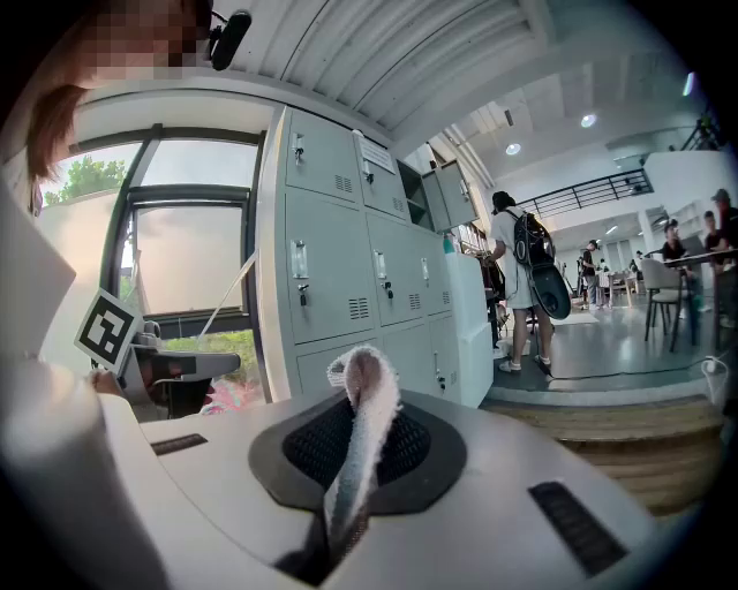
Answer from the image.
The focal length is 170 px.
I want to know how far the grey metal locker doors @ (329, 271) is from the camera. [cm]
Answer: 47.4 cm
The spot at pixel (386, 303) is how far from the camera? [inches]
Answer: 23.6 in
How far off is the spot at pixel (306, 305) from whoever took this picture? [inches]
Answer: 16.6 in
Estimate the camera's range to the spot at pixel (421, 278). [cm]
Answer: 75.0 cm
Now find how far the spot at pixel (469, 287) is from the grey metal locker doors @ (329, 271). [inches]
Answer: 36.6 in
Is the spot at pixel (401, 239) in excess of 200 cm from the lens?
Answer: no
